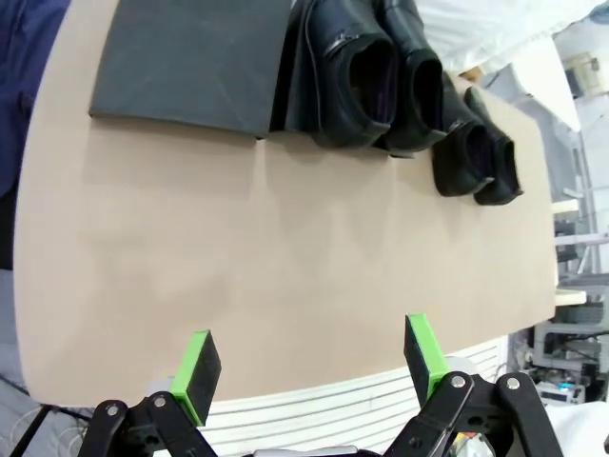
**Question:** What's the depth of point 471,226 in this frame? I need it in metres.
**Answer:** 0.648

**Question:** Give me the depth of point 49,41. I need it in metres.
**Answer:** 0.464

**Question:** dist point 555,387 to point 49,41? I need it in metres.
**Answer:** 3.405

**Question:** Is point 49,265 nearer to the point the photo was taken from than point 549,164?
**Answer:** Yes

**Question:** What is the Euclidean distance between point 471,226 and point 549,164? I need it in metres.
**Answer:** 3.084

